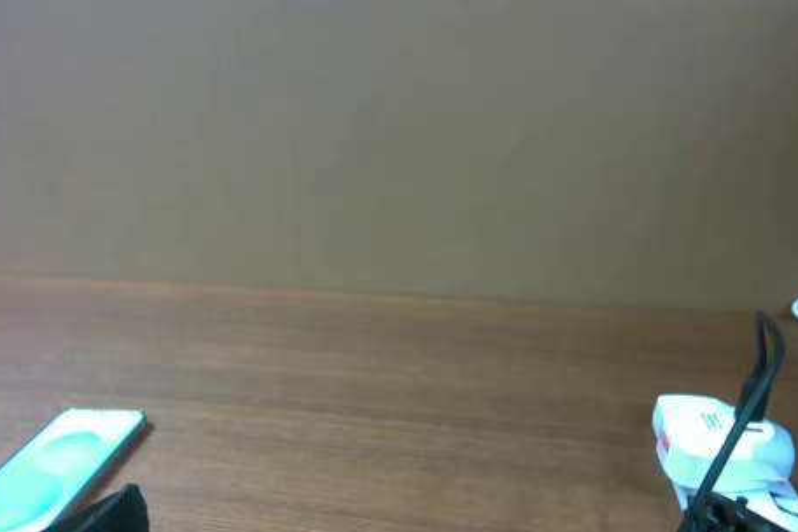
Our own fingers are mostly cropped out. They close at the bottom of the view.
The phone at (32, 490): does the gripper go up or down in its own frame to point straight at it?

down

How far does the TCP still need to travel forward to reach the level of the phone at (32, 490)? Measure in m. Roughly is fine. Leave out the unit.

0.20

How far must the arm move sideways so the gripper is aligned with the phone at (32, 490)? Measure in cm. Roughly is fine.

left: 24

